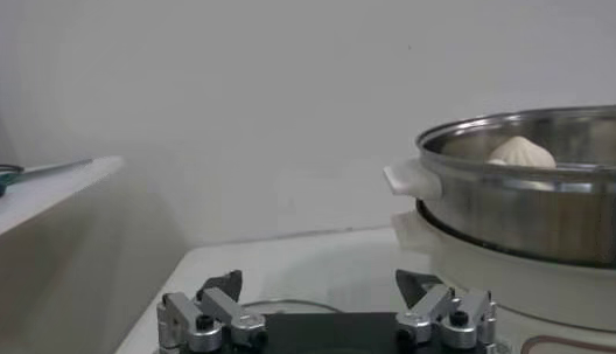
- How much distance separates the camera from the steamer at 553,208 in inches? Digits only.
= 10.8
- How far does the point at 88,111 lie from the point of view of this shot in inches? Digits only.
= 27.7
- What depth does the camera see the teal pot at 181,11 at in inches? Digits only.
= Teal pot not visible.
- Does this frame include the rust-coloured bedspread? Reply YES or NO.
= NO.
